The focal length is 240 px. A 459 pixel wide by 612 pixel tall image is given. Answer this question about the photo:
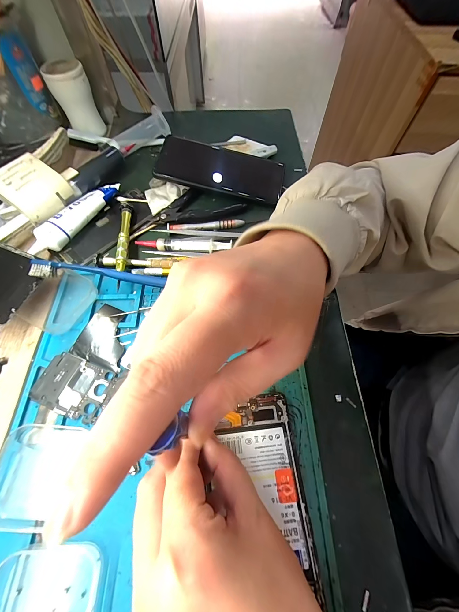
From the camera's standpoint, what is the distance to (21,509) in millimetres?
171

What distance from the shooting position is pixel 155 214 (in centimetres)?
30.9

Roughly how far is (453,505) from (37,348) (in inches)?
17.34

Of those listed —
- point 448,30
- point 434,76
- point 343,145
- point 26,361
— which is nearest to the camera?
point 26,361

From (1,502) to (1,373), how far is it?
10.7 centimetres

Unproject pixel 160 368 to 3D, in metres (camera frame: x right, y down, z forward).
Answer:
(-0.021, 0.019, 0.073)

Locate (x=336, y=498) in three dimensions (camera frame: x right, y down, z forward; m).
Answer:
(0.080, 0.144, 0.180)

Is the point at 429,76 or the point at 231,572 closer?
the point at 231,572

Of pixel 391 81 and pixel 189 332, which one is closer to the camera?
pixel 189 332

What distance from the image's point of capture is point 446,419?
0.27 metres

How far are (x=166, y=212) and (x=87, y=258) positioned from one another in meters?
0.11

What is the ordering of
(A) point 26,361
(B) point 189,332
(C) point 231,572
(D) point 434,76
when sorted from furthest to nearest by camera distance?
(D) point 434,76 → (A) point 26,361 → (C) point 231,572 → (B) point 189,332

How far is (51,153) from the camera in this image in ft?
1.00

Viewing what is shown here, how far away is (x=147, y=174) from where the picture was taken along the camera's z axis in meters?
0.36

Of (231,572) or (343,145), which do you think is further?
(343,145)

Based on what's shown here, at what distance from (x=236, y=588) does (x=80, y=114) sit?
52.8 centimetres

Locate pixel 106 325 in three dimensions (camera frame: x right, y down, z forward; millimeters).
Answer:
(-121, 19, 235)

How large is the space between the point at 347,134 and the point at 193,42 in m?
1.56

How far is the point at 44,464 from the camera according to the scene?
0.18 metres

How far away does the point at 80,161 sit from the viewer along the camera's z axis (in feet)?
1.23

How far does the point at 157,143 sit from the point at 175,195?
0.449ft

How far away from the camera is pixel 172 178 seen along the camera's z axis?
30.2 cm

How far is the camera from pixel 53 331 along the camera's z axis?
0.766ft
